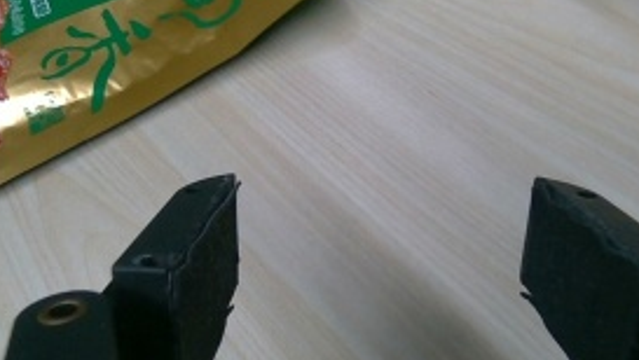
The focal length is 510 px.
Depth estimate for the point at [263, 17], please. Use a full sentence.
From the lens, the point at [263, 17] is about 7.3 in away.

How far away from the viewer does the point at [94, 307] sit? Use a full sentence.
In this image, the depth of the point at [94, 307] is roughly 2.6 in.

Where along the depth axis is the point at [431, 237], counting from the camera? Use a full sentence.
By my estimate, the point at [431, 237] is 5.9 in from the camera.

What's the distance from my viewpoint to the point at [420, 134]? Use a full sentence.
The z-distance from the camera to the point at [420, 134] is 6.5 in.

